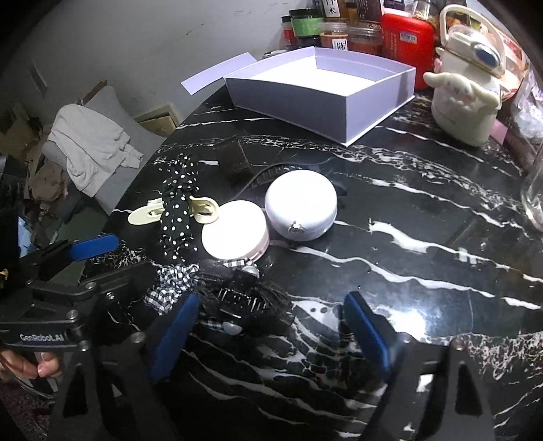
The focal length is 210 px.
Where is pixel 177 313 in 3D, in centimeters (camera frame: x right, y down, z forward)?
(-4.4, 4.3, 8.4)

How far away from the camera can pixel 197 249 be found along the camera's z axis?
17.2 cm

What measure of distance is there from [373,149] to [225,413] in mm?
271

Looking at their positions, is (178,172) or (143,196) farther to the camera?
(143,196)

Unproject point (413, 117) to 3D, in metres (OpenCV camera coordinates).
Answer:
(0.201, -0.152, 0.223)

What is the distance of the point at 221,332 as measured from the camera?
0.428 ft

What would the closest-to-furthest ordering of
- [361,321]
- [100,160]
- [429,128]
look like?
1. [361,321]
2. [429,128]
3. [100,160]

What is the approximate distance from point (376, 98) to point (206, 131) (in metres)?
0.242

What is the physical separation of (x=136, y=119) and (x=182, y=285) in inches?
45.90

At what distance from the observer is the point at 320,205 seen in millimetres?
130

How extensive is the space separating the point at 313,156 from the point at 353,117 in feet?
0.199

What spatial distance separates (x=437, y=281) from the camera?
0.372 feet

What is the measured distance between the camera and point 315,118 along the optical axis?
8.31 inches

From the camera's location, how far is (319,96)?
181 mm

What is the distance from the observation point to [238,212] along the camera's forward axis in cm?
15.7

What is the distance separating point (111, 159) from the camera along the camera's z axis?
0.658m

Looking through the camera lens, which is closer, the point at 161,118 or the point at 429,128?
the point at 429,128
